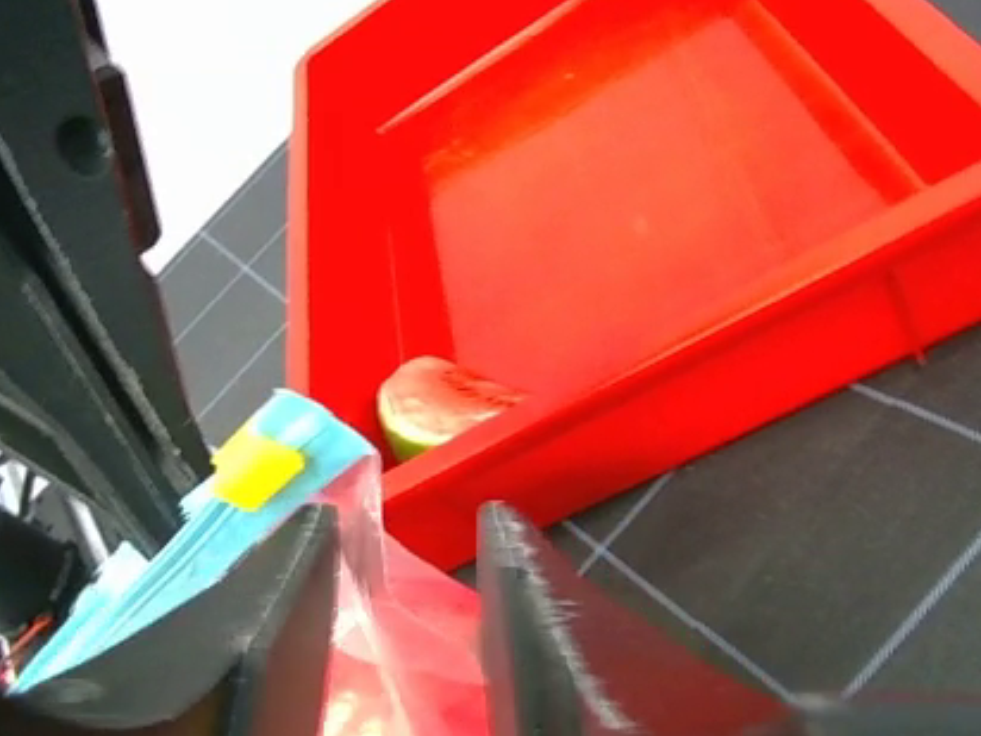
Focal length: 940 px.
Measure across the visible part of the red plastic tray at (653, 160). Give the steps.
Real size ≈ 29.0 cm
Opposite edges: (289, 359), (930, 6)
Size in the image = sqrt((930 - 289)^2 + (359 - 6)^2) = 732 px
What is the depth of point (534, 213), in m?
0.524
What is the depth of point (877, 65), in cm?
36.6
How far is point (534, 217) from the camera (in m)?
0.521
